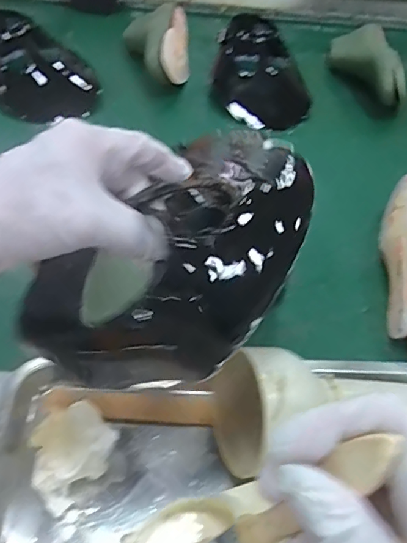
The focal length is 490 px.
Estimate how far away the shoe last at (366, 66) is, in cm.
81.0
